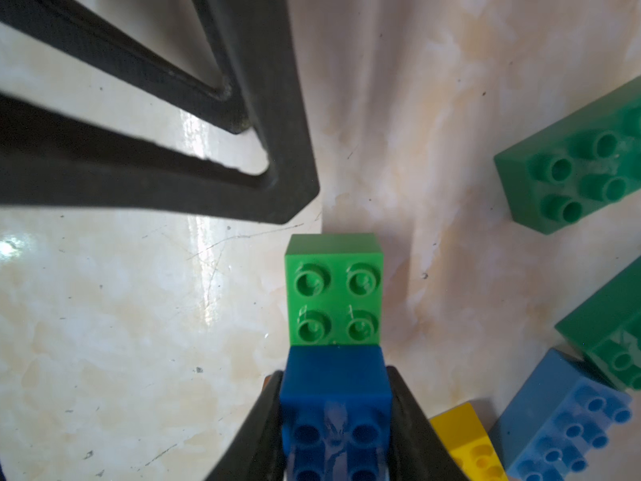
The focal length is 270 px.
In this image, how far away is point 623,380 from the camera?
0.383ft

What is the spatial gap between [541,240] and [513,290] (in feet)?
0.084

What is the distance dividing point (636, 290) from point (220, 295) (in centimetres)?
19.3

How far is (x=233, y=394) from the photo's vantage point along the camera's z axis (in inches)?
5.88

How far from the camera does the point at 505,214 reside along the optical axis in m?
0.118

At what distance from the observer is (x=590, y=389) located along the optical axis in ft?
0.404

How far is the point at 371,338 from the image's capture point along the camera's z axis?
0.315 ft

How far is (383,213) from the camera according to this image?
4.68 inches

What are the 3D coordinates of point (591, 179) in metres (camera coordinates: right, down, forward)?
(0.100, -0.021, 0.093)

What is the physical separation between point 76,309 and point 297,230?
0.112m

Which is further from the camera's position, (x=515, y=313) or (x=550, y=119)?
(x=515, y=313)

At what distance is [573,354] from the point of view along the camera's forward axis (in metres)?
0.138

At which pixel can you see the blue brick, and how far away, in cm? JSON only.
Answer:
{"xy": [335, 400], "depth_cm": 7.8}

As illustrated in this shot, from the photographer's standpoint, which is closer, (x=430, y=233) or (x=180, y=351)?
(x=430, y=233)

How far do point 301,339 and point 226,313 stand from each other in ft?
0.185

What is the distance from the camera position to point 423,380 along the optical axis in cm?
14.5

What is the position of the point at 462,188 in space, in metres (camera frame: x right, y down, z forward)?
(0.063, -0.022, 0.115)
